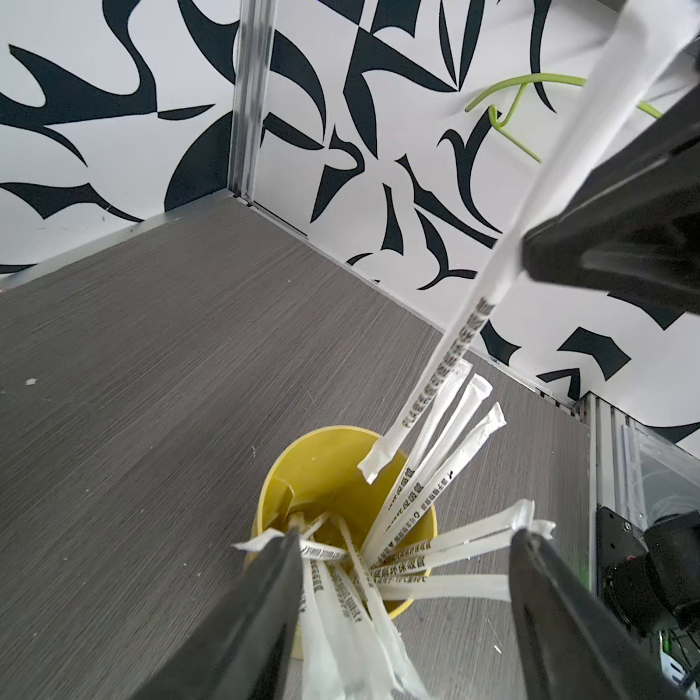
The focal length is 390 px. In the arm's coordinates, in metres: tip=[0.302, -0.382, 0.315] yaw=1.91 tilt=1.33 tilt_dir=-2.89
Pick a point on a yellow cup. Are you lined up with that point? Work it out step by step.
Yellow cup: pixel (316, 453)
Going straight down, the gripper lands: below the picture
Error right in the picture ≈ -0.005 m
Error up in the picture ≈ 0.122 m
Picture right, in the arm's axes = (cos(yaw), sin(yaw)) = (cos(1.91), sin(1.91)) = (-0.333, 0.943)
Picture up, in the arm's axes = (-sin(yaw), cos(yaw)) = (-0.943, -0.333)
Move = error right * picture right + error up * picture up = -0.005 * (-0.333, 0.943) + 0.122 * (-0.943, -0.333) = (-0.113, -0.045) m
New position = tip + move = (0.302, -0.382) + (-0.113, -0.045) = (0.189, -0.427) m
Distance to move = sqrt((-0.113)^2 + (-0.045)^2) = 0.122 m
Lined up (within 0.02 m)? 0.122 >= 0.02, so no
